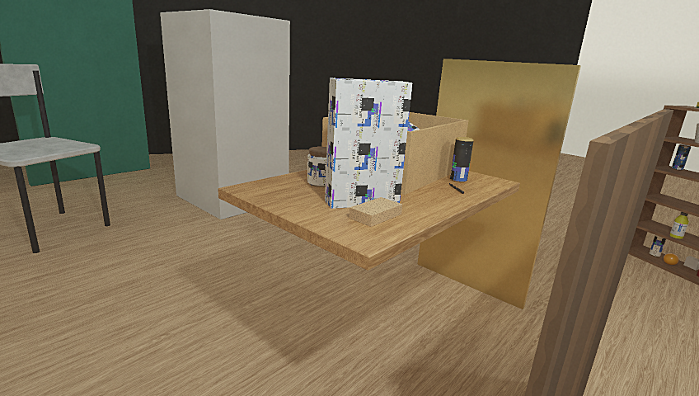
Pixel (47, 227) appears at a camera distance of 2.2 m.
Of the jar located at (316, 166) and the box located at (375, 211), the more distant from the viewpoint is the jar.
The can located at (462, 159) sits 1.2 m from the camera.
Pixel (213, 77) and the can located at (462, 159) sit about 1.5 m from each other.
